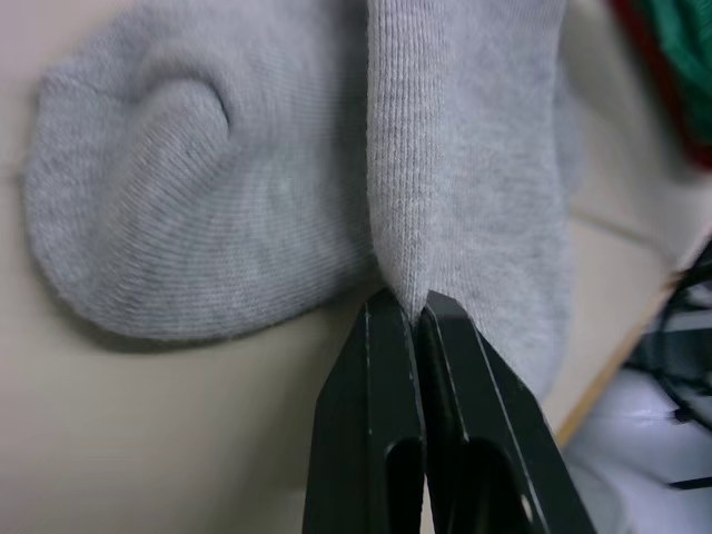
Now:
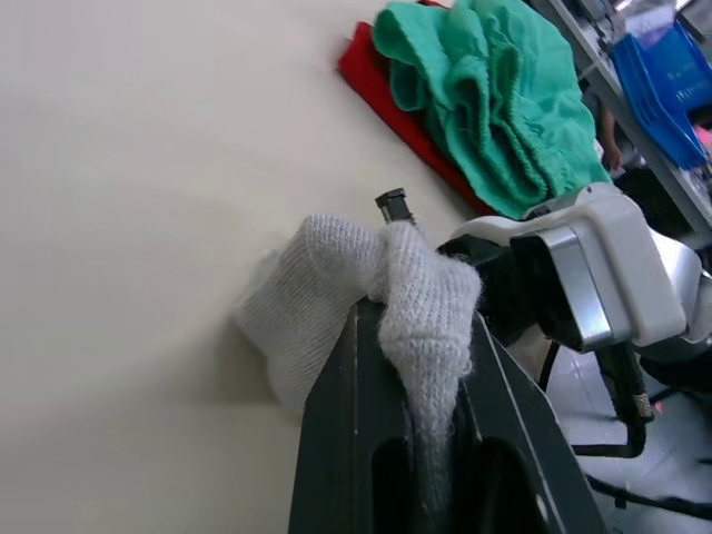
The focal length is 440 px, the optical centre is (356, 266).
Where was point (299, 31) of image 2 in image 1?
out of view
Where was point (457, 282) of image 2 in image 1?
moved
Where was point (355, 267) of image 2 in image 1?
moved
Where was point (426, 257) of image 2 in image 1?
moved
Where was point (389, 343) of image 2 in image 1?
moved
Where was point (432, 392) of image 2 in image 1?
moved
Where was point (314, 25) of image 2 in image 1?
out of view
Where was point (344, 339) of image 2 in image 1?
on the gripper
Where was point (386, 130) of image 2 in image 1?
out of view
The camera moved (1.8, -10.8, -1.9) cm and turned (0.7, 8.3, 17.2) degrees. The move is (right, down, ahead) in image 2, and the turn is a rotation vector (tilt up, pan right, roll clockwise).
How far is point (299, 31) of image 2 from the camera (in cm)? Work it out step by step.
Match in image 1: out of view, so can't triangulate
Depth ≈ 25.6 cm
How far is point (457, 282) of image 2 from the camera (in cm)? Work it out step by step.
Match in image 1: it moved, so can't triangulate
Depth ≈ 7.5 cm
